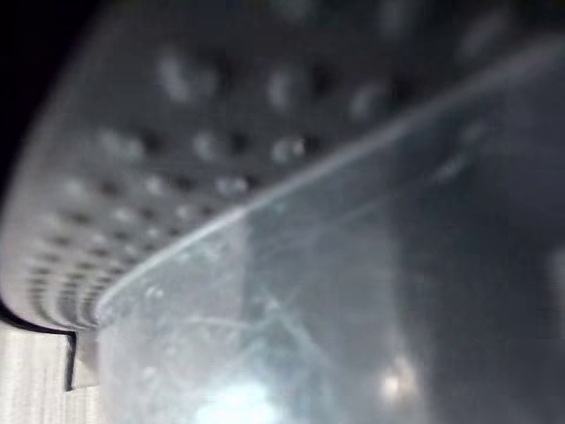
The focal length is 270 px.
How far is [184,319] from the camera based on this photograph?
70mm

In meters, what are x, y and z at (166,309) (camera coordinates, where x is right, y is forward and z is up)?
(-0.033, 0.072, -0.024)

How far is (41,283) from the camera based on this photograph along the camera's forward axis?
62 millimetres

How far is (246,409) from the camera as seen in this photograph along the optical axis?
60mm

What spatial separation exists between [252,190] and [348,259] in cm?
2.6

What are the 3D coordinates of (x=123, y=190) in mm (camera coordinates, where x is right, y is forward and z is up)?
(-31, 49, 6)

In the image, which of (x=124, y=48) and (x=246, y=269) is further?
(x=246, y=269)

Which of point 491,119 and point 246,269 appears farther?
point 246,269

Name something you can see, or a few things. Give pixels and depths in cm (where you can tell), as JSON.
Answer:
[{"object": "glass", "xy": [291, 318]}, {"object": "perforated drum", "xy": [177, 132], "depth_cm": 4.0}]

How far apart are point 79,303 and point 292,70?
106mm

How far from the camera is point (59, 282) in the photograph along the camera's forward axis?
0.207 feet

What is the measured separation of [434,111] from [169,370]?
84mm

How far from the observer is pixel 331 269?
61 mm

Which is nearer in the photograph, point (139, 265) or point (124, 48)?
point (124, 48)

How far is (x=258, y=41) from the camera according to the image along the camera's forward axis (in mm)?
33

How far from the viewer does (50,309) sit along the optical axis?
0.084 metres

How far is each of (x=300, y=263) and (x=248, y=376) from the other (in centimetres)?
2.8

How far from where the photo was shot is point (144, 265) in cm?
7.4
